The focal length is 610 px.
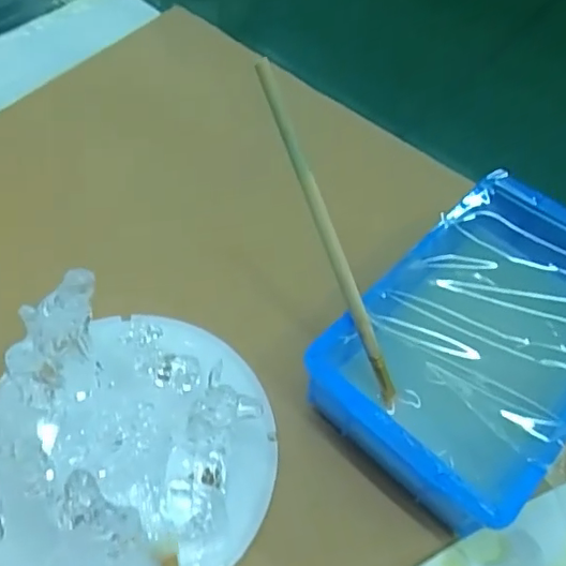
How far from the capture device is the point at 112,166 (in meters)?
0.552

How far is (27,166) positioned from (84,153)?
0.051 m

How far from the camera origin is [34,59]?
0.404 m

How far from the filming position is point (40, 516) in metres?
0.237

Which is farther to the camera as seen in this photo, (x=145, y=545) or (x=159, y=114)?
(x=159, y=114)

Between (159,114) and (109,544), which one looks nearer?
(109,544)

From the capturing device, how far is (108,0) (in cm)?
45.2

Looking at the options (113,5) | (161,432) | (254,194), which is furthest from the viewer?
(254,194)

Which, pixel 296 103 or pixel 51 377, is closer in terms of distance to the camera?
pixel 51 377

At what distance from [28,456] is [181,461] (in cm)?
5.9

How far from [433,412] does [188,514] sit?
110 millimetres

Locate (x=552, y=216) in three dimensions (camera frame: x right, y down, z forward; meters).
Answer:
(0.124, -0.031, 0.279)

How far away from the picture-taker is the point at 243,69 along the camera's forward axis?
18.77 inches

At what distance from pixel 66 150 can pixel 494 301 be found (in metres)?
0.403

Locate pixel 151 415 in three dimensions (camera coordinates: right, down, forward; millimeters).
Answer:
(-56, 57, 260)

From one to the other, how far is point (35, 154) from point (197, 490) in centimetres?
38.3

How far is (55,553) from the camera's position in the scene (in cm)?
23.5

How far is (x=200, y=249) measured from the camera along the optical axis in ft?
2.171

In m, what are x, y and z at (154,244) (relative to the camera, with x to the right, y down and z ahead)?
(-0.136, -0.040, 0.643)

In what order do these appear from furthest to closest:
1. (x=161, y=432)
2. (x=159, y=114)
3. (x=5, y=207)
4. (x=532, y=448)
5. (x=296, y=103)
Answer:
(x=5, y=207) → (x=159, y=114) → (x=296, y=103) → (x=161, y=432) → (x=532, y=448)

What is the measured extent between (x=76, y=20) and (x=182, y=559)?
0.376m

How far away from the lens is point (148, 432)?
0.254 meters

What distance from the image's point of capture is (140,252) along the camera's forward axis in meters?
0.647
